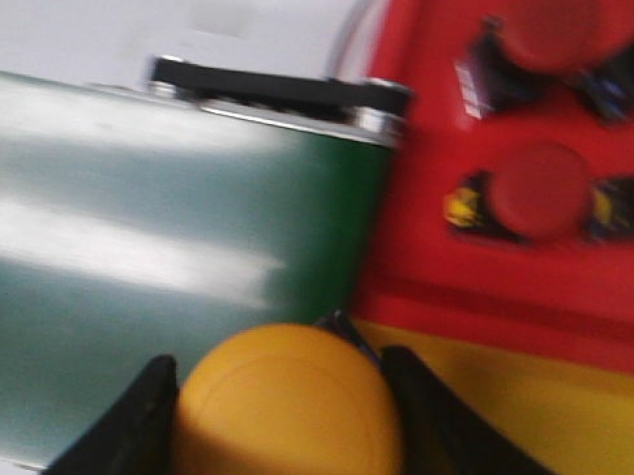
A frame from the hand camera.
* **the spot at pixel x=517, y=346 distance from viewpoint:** 11.4 inches
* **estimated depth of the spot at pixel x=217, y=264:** 9.8 inches
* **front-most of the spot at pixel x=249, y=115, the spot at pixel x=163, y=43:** The spot at pixel x=249, y=115
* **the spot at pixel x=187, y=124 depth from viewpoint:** 10.0 inches
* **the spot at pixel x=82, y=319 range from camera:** 9.7 inches
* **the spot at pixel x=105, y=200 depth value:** 9.9 inches
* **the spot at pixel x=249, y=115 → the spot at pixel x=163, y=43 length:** 4.1 inches
